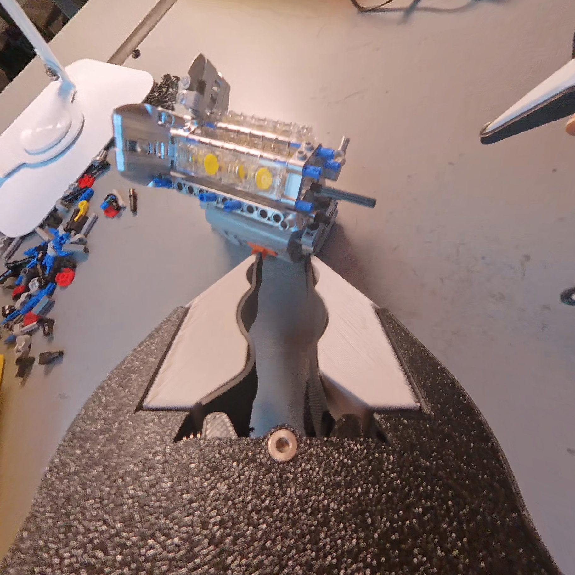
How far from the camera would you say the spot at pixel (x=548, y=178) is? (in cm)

Approximately 16.0 cm.

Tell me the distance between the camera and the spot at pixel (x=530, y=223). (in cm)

Approximately 15.4 cm.

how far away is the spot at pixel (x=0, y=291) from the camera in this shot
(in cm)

Approximately 22.9 cm.

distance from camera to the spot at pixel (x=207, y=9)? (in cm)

Approximately 30.4 cm.

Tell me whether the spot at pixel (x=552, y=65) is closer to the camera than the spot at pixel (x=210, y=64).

No.

